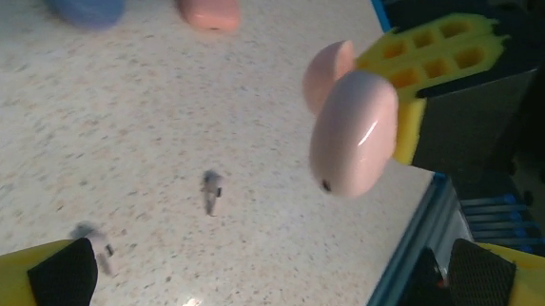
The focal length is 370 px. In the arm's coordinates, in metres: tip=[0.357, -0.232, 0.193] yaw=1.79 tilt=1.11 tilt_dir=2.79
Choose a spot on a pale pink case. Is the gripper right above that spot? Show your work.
Pale pink case: pixel (208, 6)
Going straight down, the gripper lands at: (42, 264)
Error right in the picture ~ 0.077 m
Error up in the picture ~ 0.212 m
Picture right, in the arm's axes = (cos(yaw), sin(yaw)) = (cos(1.79), sin(1.79)) = (-0.217, 0.976)
Picture up, in the arm's axes = (-sin(yaw), cos(yaw)) = (-0.976, -0.217)
Move = error right * picture right + error up * picture up = 0.077 * (-0.217, 0.976) + 0.212 * (-0.976, -0.217) = (-0.224, 0.029) m
Goal = tip + move = (0.357, -0.232) + (-0.224, 0.029) = (0.133, -0.203) m
Distance to move = sqrt((-0.224)**2 + 0.029**2) = 0.226 m
Lined up (within 0.02 m)? 0.226 >= 0.02, so no
